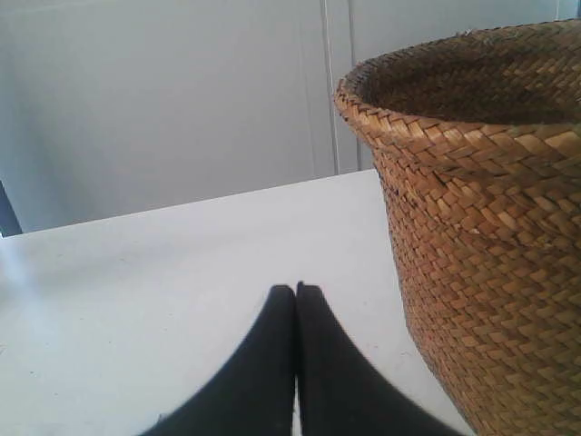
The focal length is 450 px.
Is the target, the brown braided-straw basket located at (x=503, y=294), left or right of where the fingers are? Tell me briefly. I'd say right.
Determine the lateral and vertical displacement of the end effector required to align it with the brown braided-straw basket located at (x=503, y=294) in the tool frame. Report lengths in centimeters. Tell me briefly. You'd move 9.5 cm to the right and 4.1 cm down.
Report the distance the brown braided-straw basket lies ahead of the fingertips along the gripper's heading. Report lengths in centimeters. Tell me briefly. Something like 7.5 cm.
